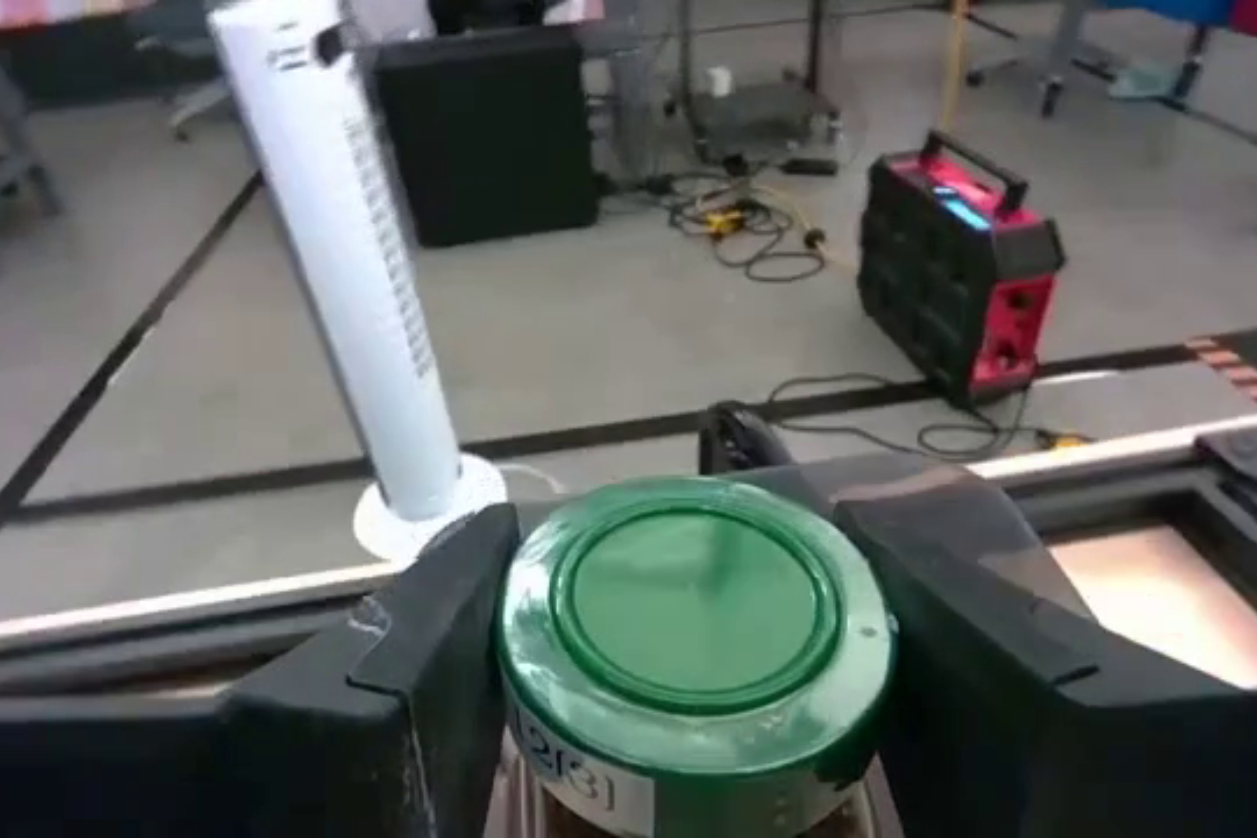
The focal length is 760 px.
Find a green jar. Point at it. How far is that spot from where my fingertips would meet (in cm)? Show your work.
Where the fingertips would meet: at (694, 542), depth ~ 10.9 cm
Green jar: at (699, 627), depth ~ 8.3 cm
Forward = object depth - fingertip depth = 8.3 - 10.9 = -2.6 cm
Right of the fingertips ~ -0.2 cm
Down from the fingertips ~ 0.5 cm
Distance = sqrt(forward**2 + right**2 + down**2) = sqrt((-2.6)**2 + (-0.2)**2 + 0.5**2) = 2.7 cm
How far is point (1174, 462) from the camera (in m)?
0.264
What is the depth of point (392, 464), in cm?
135.0
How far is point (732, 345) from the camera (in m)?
1.900
